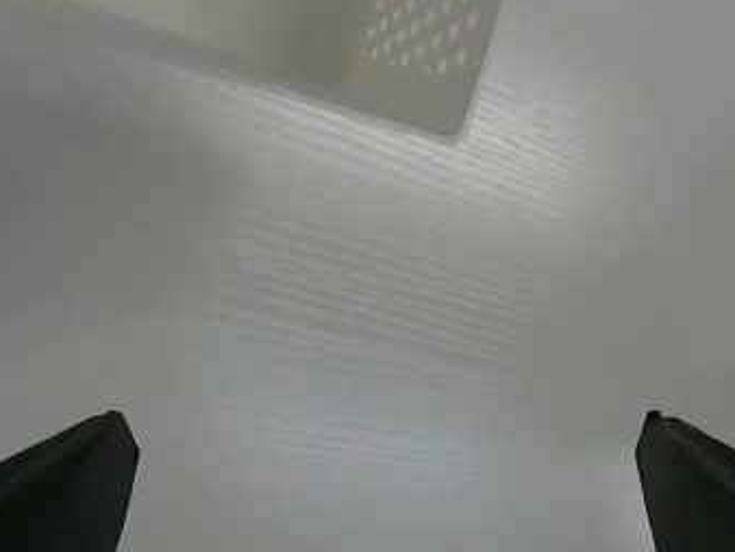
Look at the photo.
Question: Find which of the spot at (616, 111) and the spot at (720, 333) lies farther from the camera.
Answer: the spot at (720, 333)

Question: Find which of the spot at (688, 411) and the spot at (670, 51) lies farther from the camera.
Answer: the spot at (688, 411)

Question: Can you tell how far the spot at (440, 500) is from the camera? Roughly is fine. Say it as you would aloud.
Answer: thirty-five centimetres

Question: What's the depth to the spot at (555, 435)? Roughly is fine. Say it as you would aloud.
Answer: thirty-six centimetres

